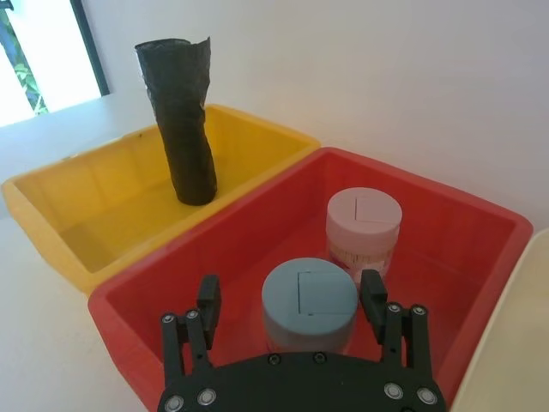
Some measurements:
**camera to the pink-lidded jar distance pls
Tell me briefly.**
Around 21.7 centimetres.

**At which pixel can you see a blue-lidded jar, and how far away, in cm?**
[309, 300], 17.1 centimetres

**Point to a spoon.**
I can't see the spoon here.

